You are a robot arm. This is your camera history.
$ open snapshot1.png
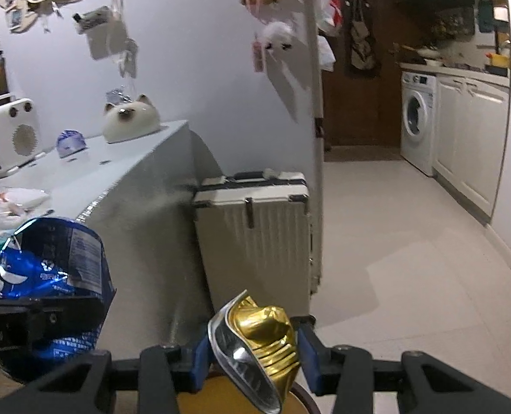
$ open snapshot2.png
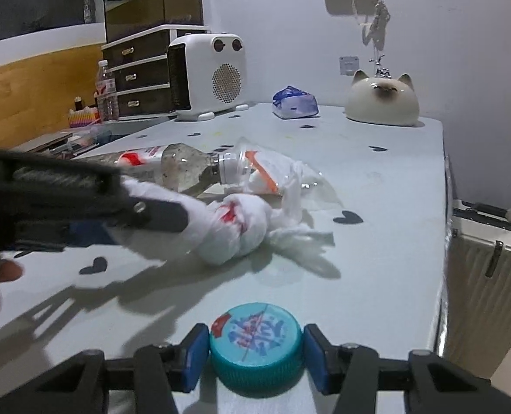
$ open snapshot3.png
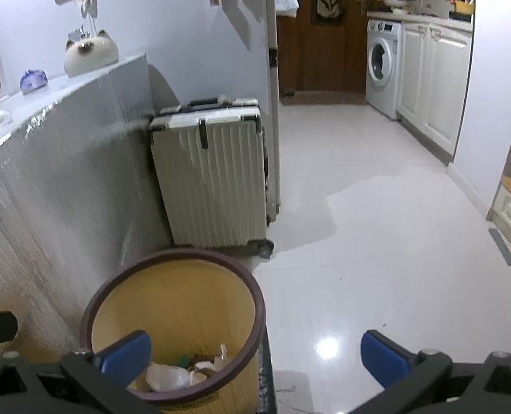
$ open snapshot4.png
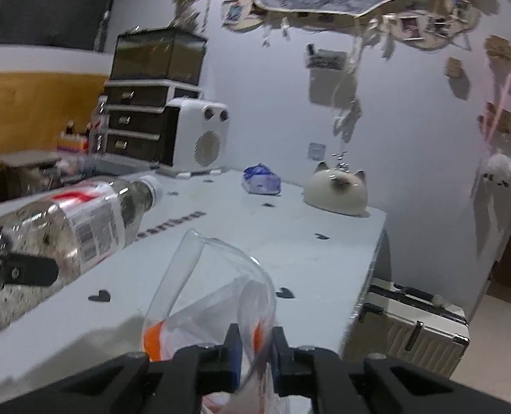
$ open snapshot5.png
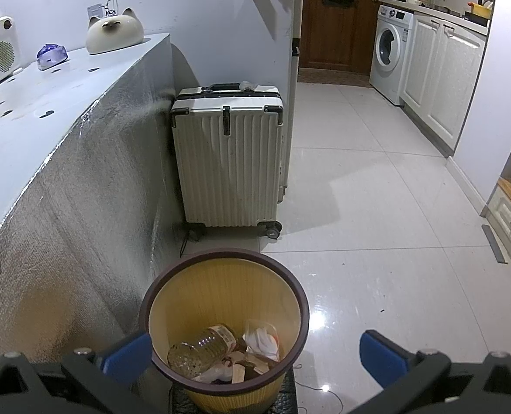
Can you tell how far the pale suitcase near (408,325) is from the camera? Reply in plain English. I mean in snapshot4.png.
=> I'd estimate 2.5 ft.
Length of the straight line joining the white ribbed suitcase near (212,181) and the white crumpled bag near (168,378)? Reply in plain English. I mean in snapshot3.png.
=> Straight line: 2.2 ft.
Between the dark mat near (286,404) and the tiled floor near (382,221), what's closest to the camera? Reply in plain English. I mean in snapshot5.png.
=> It's the dark mat.
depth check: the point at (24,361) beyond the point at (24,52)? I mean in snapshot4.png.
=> nope
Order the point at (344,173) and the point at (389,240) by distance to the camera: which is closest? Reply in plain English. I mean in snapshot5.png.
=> the point at (389,240)
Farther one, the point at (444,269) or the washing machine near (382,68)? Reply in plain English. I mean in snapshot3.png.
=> It would be the washing machine near (382,68).
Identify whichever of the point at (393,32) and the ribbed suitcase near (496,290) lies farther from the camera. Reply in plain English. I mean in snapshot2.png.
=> The point at (393,32), by depth.
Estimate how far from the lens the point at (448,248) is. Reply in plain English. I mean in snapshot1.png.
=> The depth is 4.8 ft.
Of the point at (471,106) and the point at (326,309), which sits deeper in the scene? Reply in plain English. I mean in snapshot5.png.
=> The point at (471,106), I'd say.
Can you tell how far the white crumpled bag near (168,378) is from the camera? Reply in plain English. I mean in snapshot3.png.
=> Its depth is about 1.5 ft.
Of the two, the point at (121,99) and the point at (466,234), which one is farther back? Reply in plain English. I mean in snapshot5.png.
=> The point at (466,234) is further.
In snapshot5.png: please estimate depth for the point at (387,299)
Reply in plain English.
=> 3.4 ft or so.
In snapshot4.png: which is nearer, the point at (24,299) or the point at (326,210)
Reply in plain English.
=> the point at (24,299)
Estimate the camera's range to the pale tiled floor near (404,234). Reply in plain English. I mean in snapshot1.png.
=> That's 5.4 ft.
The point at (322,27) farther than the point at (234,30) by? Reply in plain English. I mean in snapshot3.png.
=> Close to 5.6 ft.
